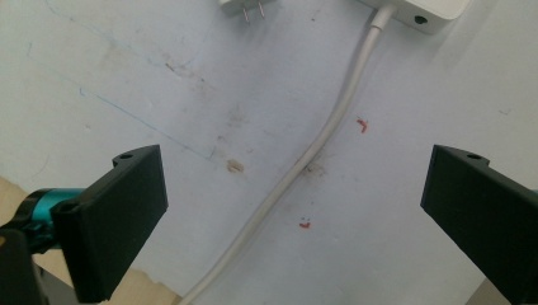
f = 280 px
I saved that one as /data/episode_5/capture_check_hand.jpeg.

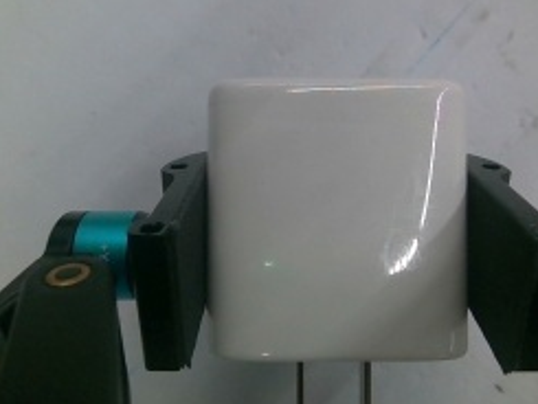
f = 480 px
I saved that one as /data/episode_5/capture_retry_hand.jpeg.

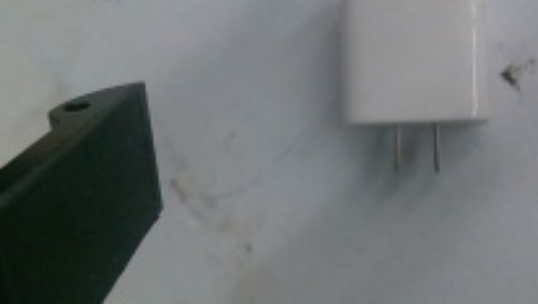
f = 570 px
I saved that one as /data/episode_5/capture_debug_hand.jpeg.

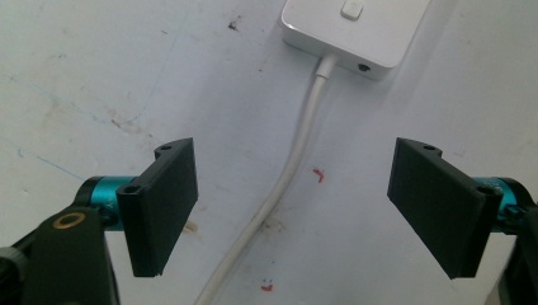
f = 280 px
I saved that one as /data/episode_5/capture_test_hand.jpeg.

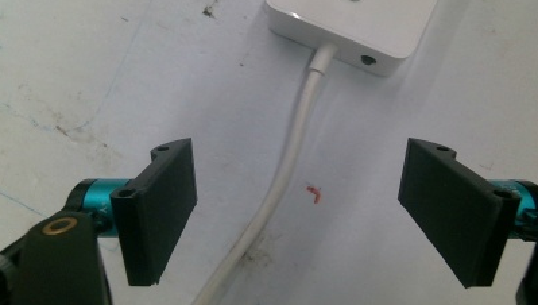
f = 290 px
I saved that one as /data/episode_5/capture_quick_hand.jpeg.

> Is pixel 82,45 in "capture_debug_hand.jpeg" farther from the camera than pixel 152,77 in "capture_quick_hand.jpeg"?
yes
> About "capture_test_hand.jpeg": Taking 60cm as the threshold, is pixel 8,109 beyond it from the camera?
no
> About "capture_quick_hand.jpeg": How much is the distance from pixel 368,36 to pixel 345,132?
5.5cm
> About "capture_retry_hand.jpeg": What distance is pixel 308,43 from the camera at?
13.7cm
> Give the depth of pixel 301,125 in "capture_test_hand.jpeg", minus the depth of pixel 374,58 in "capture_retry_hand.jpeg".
7.5cm
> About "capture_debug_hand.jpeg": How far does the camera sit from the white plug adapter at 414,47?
16.9cm
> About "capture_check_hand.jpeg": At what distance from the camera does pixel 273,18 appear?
22.4cm
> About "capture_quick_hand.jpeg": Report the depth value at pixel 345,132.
17.9cm
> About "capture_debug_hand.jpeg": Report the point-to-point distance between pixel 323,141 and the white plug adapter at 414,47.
5.0cm
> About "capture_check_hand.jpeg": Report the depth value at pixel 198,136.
24.5cm
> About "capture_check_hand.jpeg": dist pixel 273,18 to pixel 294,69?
4.5cm
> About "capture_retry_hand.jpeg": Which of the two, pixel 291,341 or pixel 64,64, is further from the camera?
pixel 64,64
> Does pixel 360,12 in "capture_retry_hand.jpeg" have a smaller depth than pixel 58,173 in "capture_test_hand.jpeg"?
yes
